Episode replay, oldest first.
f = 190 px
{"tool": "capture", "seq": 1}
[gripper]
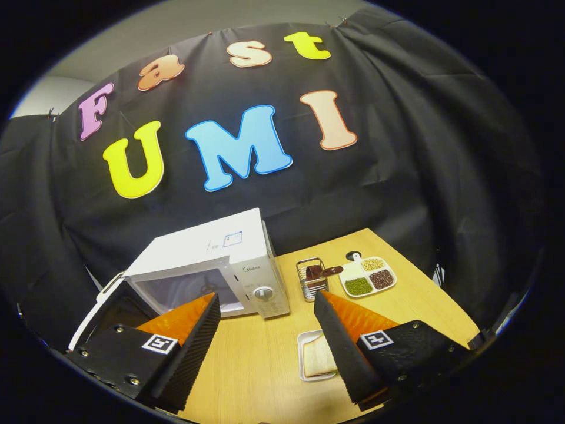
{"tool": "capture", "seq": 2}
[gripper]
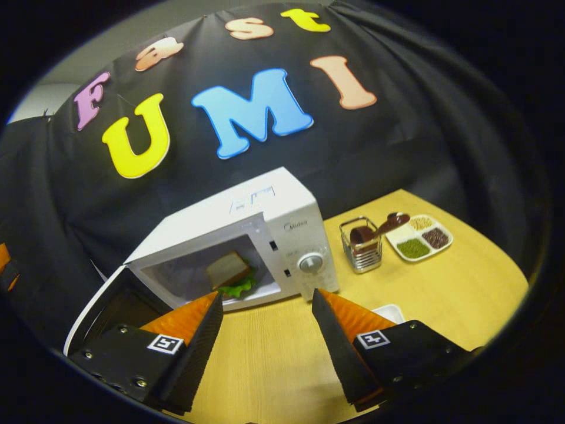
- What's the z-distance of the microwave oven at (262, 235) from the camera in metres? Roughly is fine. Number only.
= 0.30
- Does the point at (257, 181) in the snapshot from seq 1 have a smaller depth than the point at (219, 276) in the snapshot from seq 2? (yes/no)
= No.
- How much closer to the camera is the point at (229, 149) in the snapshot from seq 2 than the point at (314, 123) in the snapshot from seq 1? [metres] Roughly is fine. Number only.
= 0.10
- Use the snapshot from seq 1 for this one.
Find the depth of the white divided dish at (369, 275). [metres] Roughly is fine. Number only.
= 0.49
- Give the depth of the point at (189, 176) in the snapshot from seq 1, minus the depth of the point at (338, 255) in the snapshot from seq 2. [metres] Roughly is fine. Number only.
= 0.15
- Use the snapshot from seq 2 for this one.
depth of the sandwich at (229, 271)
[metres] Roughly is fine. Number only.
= 0.41
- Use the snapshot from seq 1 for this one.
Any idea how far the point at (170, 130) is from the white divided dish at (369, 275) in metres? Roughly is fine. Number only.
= 0.88
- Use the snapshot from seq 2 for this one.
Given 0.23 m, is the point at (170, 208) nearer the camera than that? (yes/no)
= No.
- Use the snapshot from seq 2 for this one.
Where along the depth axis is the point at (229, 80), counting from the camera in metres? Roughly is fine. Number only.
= 0.47
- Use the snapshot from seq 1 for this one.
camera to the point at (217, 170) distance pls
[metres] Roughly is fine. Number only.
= 0.65
